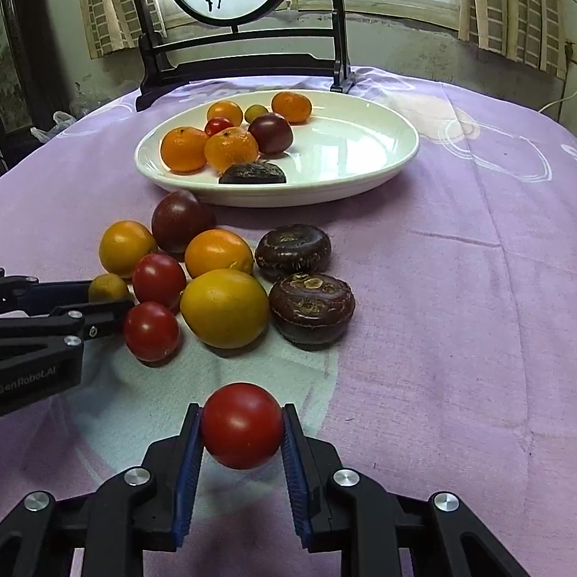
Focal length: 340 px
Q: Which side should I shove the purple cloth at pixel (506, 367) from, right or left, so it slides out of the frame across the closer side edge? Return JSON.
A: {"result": "left"}
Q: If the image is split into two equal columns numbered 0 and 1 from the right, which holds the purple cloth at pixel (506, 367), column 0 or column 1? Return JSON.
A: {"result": "column 0"}
